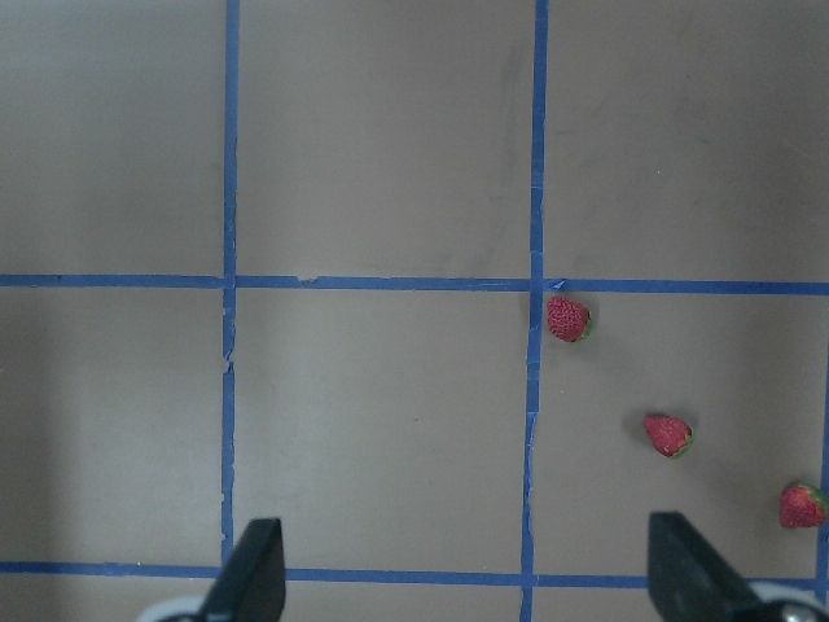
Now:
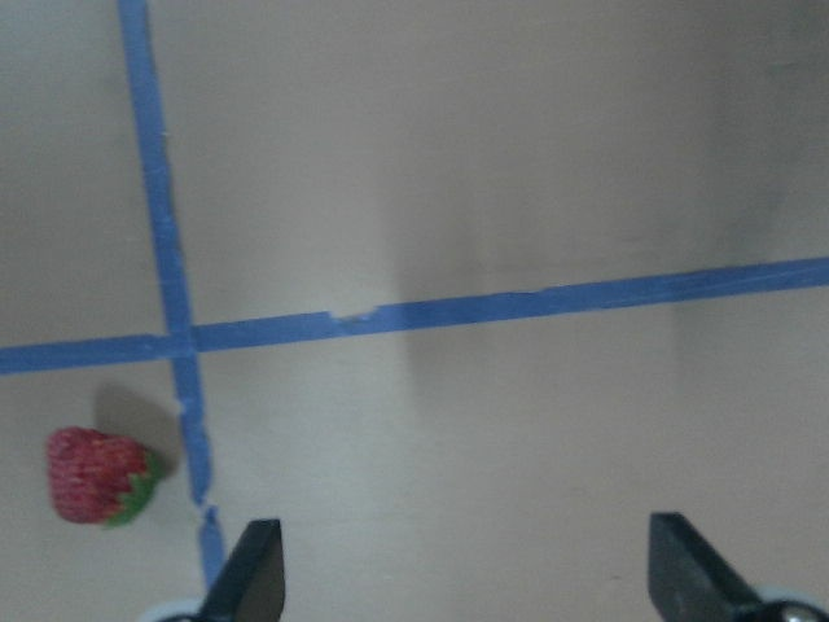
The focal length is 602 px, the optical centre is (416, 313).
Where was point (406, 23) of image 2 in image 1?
[344, 161]
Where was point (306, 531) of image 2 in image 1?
[271, 378]
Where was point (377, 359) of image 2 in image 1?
[314, 301]
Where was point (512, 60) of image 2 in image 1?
[386, 181]
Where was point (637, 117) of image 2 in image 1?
[436, 210]
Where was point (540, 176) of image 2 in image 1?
[394, 230]
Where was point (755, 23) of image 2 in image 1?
[487, 179]
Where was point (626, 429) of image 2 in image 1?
[421, 346]
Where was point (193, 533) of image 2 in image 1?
[218, 373]
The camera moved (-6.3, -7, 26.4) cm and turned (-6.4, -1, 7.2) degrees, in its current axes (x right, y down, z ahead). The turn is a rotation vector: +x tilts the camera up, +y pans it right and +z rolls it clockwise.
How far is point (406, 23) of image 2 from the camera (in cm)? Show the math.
Match in image 1: (344, 161)
Lens distortion: small
With the camera's turn undone = (344, 161) rotated by (6.4, 1, -7.2) degrees = (329, 98)
Shift in x = 329 - 406 = -77 px
Pixels from centre = 329 - 416 = -87 px
Depth = (focal length * move right - pixels from centre * move ahead) / shift = (602 * (-6.3) - (-87) * 26.4) / (-77) = (-3792.6 - (-2296.8)) / (-77) = -1495.8 / (-77) = 19.4 cm
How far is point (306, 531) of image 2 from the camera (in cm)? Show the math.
Match in image 1: (271, 378)
Lens distortion: small
With the camera's turn undone = (271, 378) rotated by (6.4, 1, -7.2) degrees = (288, 327)
Shift in y = 327 - 531 = -204 px
Pixels from centre = 327 - 313 = 14 px
Depth = (focal length * move down - pixels from centre * move ahead) / shift = (602 * (-7) - 14 * 26.4) / (-204) = (-4214 - 369.6) / (-204) = -4583.6 / (-204) = 22.5 cm
